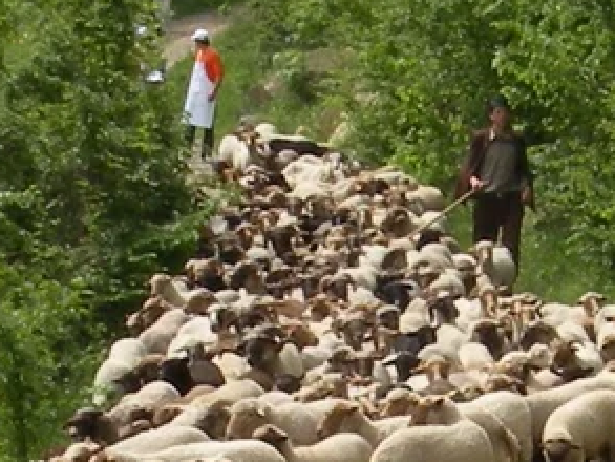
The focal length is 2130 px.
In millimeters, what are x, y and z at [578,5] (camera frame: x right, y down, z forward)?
(2921, -2435, 23021)

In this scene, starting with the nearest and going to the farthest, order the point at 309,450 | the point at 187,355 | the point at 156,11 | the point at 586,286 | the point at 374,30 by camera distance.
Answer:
1. the point at 309,450
2. the point at 187,355
3. the point at 586,286
4. the point at 156,11
5. the point at 374,30

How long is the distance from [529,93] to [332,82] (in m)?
9.28

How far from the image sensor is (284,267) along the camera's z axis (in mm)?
22660

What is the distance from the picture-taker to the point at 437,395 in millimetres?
14329

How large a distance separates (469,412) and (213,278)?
313 inches

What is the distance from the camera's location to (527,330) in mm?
17534

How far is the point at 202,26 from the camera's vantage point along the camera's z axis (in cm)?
4658

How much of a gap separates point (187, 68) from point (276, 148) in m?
8.67

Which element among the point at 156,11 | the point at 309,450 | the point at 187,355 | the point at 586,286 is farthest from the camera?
the point at 156,11

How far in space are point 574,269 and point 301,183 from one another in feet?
20.1

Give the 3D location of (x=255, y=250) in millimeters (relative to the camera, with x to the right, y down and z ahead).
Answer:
(-573, 219, 23437)

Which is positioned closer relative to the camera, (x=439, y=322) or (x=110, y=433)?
(x=110, y=433)

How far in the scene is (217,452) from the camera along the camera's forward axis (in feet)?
43.3

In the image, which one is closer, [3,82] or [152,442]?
[152,442]

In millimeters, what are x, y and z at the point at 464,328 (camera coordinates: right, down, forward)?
(1363, 845, 18434)

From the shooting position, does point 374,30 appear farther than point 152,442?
Yes

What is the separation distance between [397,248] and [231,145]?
333 inches

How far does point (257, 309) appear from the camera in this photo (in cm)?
1898

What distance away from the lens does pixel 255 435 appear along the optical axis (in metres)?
13.8

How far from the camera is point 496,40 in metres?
26.3

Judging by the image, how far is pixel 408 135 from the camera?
28.9 meters

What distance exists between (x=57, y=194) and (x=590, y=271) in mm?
5624
